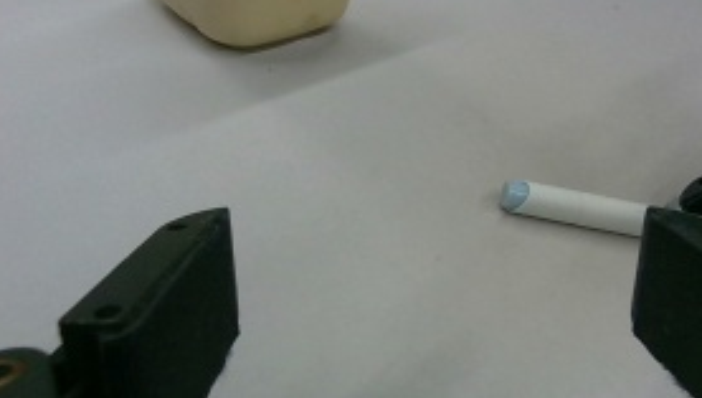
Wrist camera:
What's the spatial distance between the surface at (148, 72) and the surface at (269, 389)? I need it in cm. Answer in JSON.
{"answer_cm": 15.7}

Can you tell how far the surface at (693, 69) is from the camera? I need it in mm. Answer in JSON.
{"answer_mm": 330}

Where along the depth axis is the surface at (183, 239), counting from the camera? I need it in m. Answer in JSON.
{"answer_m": 0.087}

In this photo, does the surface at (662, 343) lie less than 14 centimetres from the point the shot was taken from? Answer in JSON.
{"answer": true}

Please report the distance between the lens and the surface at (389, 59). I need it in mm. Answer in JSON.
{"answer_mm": 282}

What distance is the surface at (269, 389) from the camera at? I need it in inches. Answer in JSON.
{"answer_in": 5.7}

